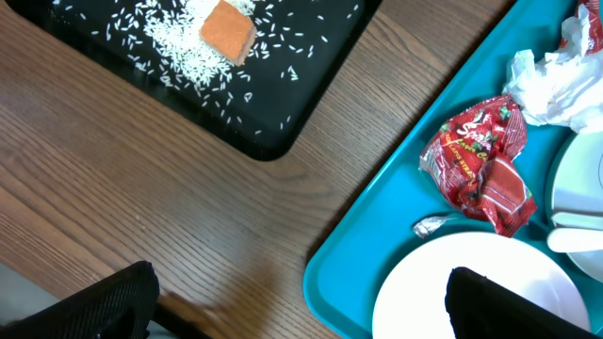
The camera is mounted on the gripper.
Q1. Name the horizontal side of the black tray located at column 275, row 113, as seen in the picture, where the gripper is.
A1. right

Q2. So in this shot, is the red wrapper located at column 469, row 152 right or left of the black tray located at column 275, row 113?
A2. right

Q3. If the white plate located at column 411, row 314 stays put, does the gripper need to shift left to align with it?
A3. no

